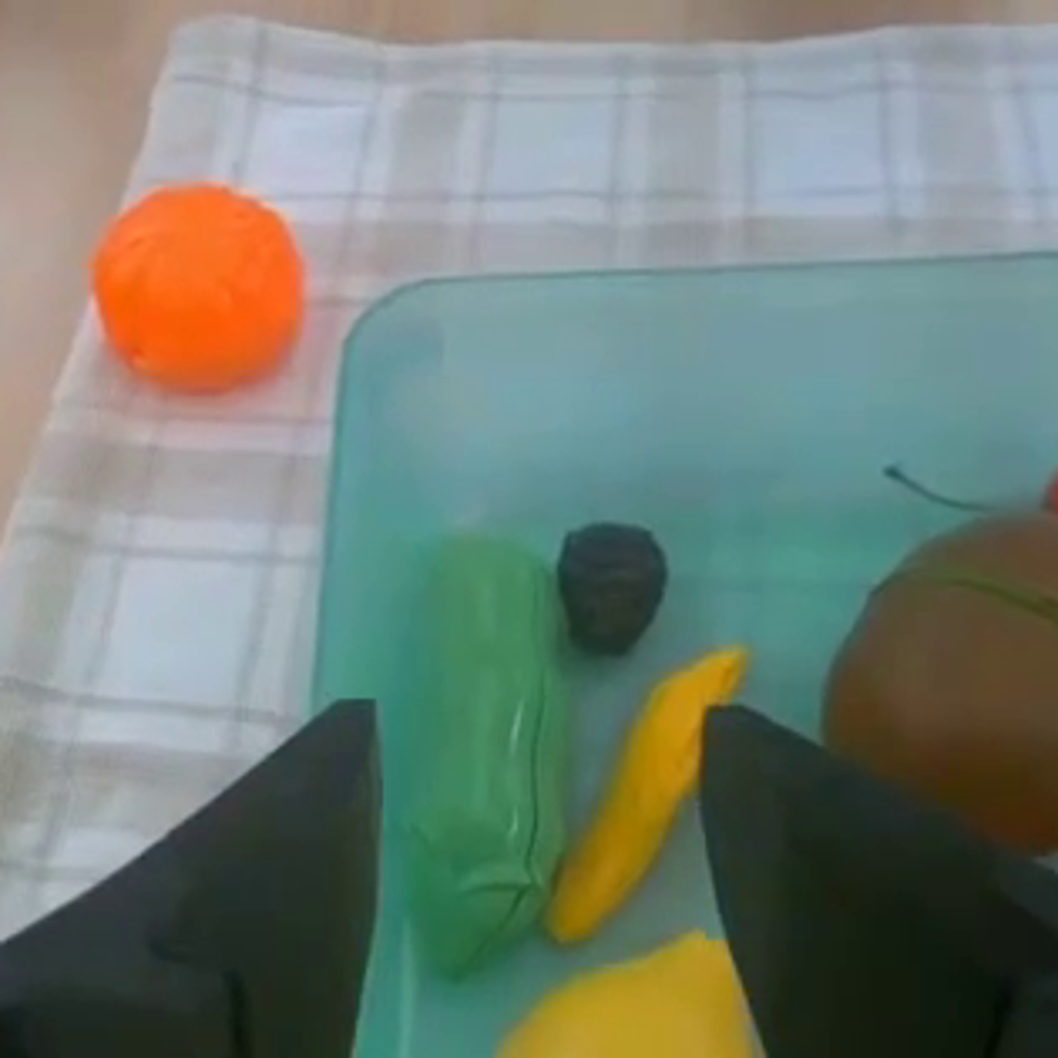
Input: Could a parallel gripper set to 4 centimetres close around the green vegetable?
Output: yes
Input: How broad is the small dark berry (cm)? Digits only.
Output: 2.1
Input: What's the as-the-crow-flies distance from the green vegetable @ column 485, row 824 to the small dark berry @ column 612, row 569 (cm)? Digits only.
Output: 6.1
Input: Report the longest visible dimension of the green vegetable. Report lengths in cm. Digits only.
Output: 8.3
